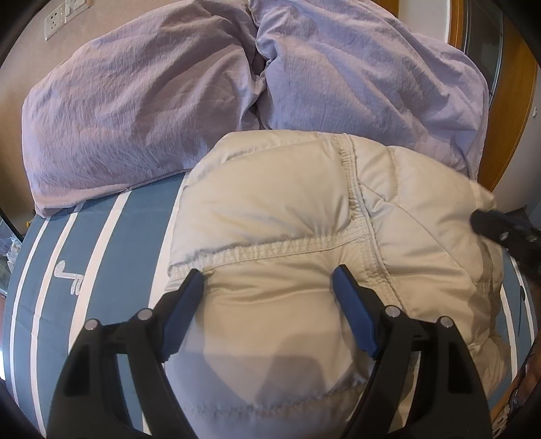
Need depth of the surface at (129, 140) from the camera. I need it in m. roughly 0.25 m
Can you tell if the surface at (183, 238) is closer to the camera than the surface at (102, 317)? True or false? true
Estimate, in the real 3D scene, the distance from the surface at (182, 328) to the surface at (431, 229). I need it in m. roughly 0.15 m
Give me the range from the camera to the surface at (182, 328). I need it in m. roughly 0.08 m
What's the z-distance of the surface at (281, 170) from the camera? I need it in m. roughly 0.13 m
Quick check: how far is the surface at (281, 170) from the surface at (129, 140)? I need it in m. roughly 0.26 m
